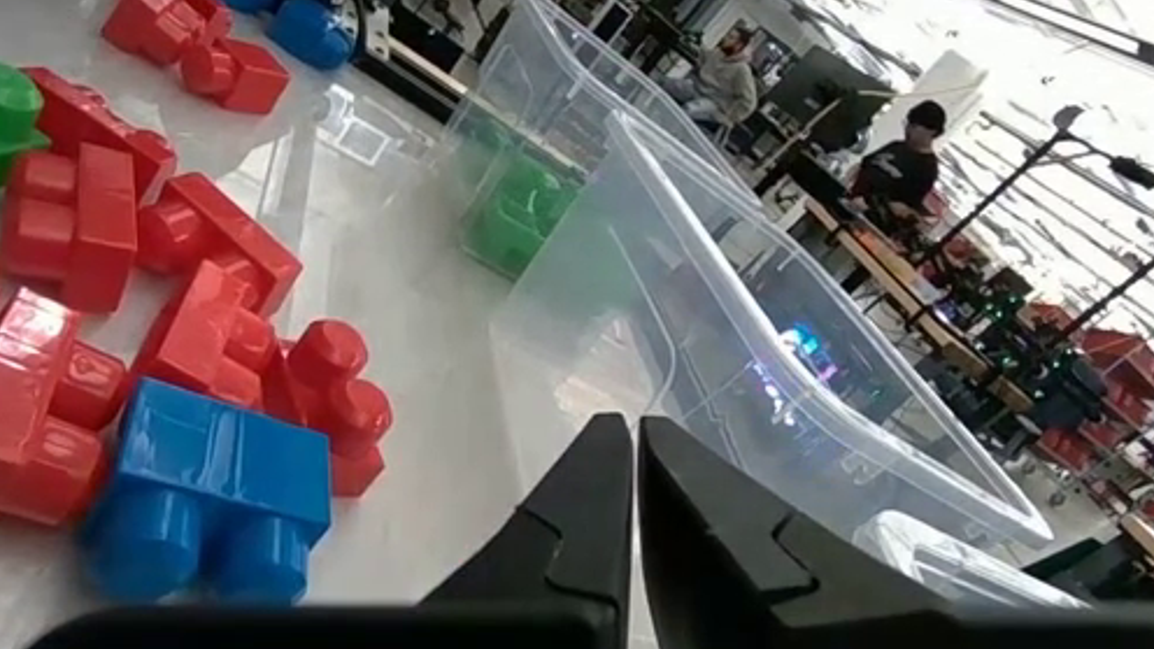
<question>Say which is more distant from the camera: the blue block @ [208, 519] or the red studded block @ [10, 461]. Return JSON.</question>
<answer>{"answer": "blue block"}</answer>
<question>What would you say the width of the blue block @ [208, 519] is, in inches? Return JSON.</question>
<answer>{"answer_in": 2.2}</answer>
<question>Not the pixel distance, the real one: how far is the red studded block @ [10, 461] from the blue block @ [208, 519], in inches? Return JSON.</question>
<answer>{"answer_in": 2.0}</answer>
